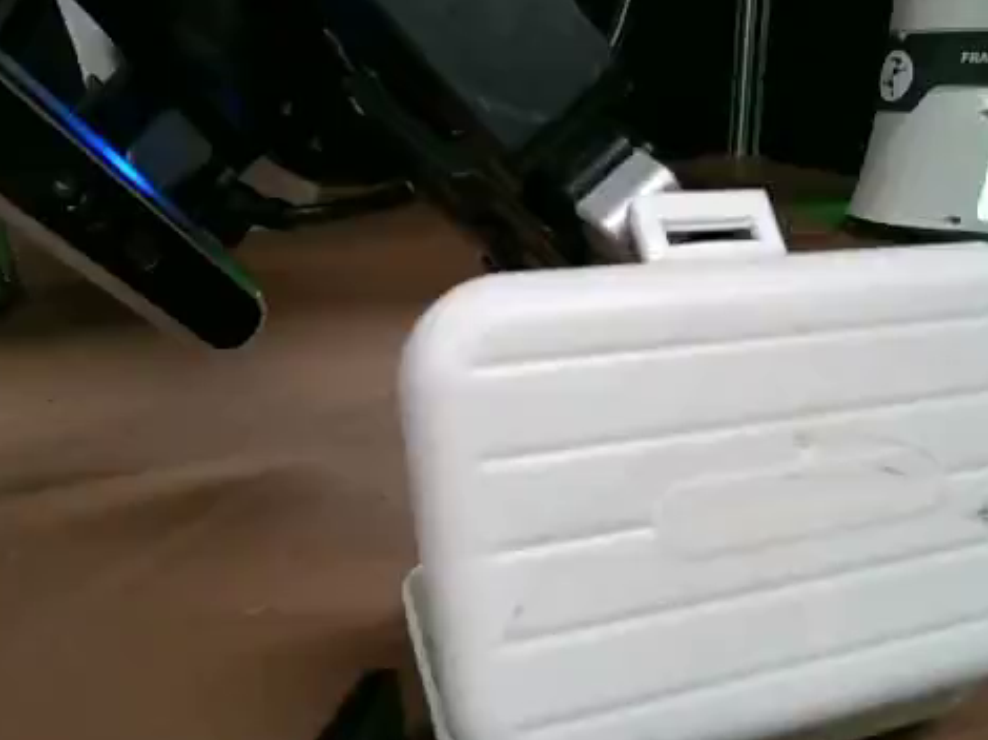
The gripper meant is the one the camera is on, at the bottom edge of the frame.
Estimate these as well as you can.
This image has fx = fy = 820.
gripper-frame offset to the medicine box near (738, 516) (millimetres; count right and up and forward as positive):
28, 47, -40
